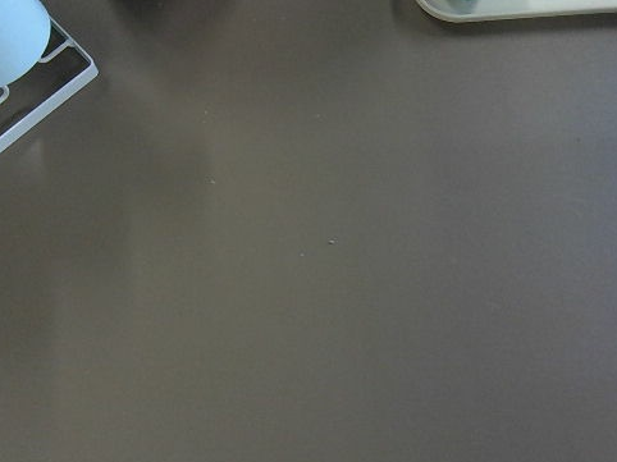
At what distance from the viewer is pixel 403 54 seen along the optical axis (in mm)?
441

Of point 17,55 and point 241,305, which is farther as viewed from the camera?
point 241,305

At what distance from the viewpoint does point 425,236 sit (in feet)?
1.35

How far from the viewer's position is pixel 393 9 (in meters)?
0.45

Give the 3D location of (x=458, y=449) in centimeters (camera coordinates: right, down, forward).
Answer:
(9.3, 13.6, 38.1)

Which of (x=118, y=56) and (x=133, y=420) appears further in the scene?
(x=118, y=56)

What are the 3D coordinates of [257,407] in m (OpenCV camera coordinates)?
(-0.032, 0.110, 0.375)

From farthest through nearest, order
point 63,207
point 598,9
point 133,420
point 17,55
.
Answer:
point 598,9 > point 63,207 > point 133,420 > point 17,55

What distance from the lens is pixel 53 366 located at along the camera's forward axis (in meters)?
0.37

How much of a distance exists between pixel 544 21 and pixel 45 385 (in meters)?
0.44

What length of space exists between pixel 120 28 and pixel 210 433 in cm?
28.9

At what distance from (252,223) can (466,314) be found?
0.15 m

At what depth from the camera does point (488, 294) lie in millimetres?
405

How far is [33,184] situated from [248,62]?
6.82 inches

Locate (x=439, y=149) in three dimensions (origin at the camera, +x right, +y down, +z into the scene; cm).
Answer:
(9.3, -5.8, 42.6)

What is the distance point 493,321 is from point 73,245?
28.1cm

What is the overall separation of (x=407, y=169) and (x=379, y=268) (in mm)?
74

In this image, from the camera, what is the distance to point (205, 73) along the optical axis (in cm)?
42.3

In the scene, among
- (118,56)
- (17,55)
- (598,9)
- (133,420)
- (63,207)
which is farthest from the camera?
(598,9)

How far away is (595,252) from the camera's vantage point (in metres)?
0.42

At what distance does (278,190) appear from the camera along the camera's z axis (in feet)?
1.34

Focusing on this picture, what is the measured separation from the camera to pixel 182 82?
420 millimetres

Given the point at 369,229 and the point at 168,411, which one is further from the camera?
the point at 369,229
